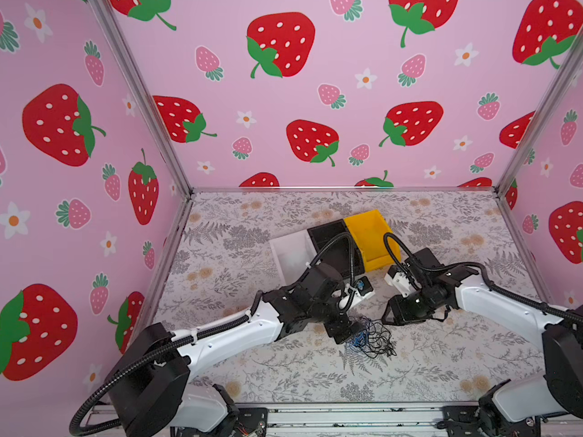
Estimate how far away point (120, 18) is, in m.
0.823
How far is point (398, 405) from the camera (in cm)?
78.4
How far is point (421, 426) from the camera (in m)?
0.765
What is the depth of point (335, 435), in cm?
74.1
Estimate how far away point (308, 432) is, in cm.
75.1
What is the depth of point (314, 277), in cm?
63.8
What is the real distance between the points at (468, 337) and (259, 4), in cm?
100.4
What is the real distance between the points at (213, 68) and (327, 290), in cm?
71.0
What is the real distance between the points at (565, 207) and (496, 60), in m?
0.460
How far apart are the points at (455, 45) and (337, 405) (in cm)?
97.5
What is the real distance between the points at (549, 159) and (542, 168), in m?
0.036
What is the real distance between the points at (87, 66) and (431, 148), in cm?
99.4
